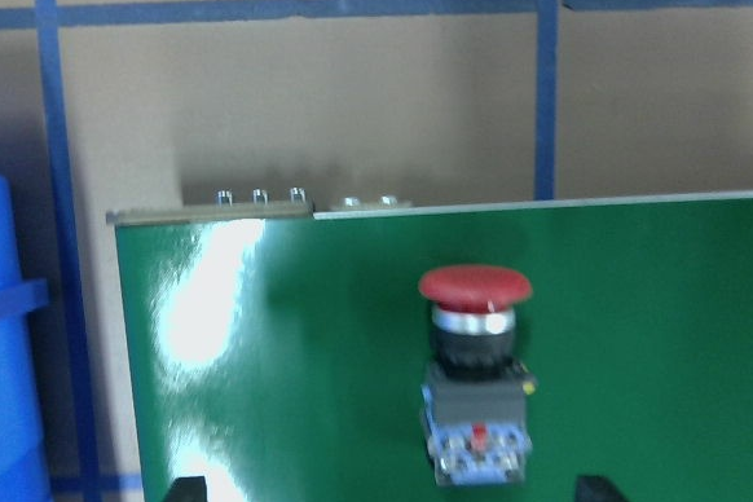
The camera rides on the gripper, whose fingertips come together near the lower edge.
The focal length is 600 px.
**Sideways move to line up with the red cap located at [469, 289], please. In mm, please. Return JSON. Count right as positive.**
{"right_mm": 31}

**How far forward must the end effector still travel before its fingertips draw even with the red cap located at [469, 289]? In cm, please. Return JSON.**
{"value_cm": 6.9}

